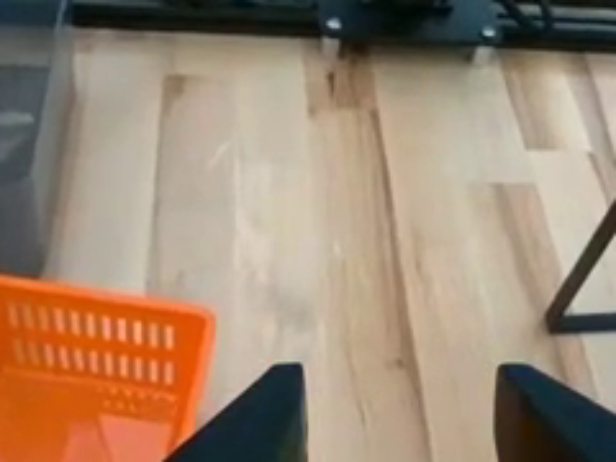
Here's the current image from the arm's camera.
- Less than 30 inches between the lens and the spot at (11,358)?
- yes
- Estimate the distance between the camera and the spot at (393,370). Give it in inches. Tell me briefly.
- It's roughly 16.6 inches from the lens.
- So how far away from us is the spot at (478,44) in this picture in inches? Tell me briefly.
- About 22.2 inches.
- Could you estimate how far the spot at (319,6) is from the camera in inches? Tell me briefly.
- 22.0 inches or so.
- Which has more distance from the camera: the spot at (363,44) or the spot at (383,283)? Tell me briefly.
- My answer is the spot at (363,44).
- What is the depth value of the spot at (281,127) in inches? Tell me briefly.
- Close to 20.8 inches.
